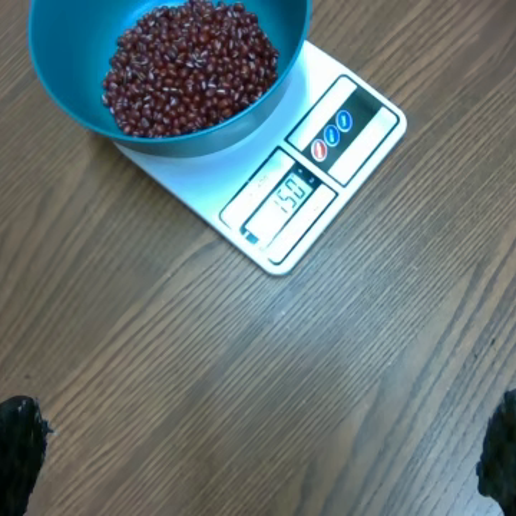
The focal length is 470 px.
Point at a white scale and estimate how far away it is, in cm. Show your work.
Pixel: (277, 184)
Edge pixels: (199, 214), (330, 56)
Apparent span = √((330 − 199)² + (214 − 56)²) = 205 px
Physical span ≈ 15.1 cm
Distance = focal length × physical span ÷ apparent span = 470 × 15.1 ÷ 205 = 34.6 cm
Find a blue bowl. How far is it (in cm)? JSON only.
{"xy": [76, 27], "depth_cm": 30.2}
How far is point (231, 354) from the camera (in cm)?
32.6
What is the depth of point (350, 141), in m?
0.33
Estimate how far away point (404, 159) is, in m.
0.34
